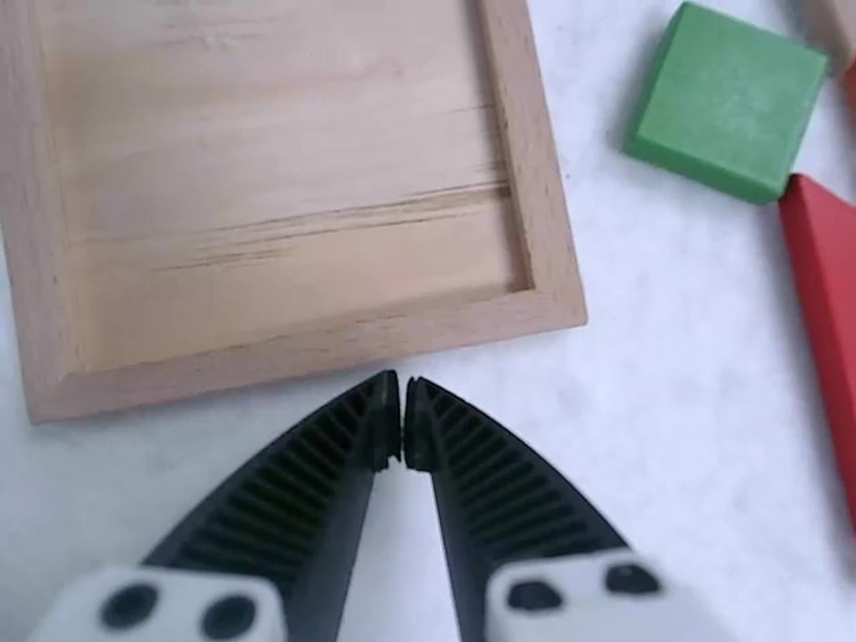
Input: How much jaw opening does the green square at x=732, y=90 require?
Output: 3.4 centimeters.
Input: What's the depth to the green square at x=732, y=90?
Output: 13.1 centimeters.
